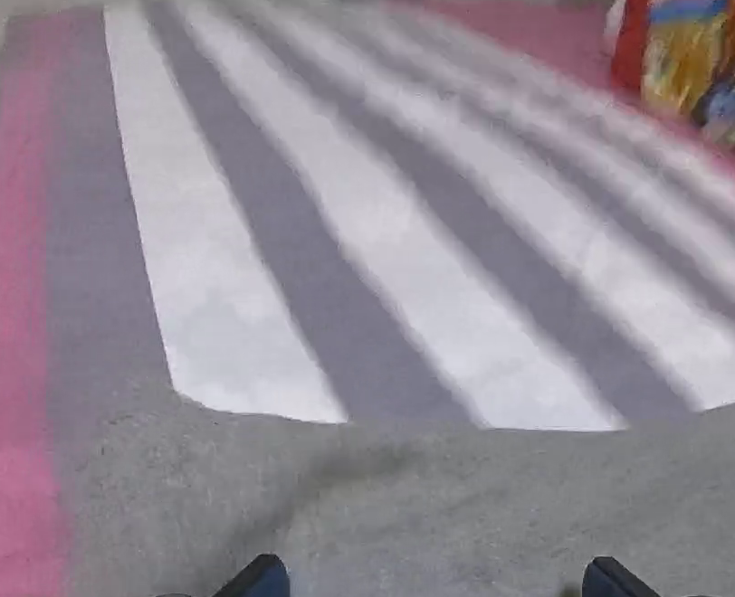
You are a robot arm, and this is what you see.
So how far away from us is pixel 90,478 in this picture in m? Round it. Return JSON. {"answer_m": 0.19}
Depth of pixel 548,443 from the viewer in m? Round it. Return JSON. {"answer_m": 0.19}
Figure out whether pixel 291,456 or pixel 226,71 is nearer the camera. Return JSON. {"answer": "pixel 291,456"}
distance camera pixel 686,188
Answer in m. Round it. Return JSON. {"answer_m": 0.47}
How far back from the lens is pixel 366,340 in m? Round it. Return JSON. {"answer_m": 0.27}
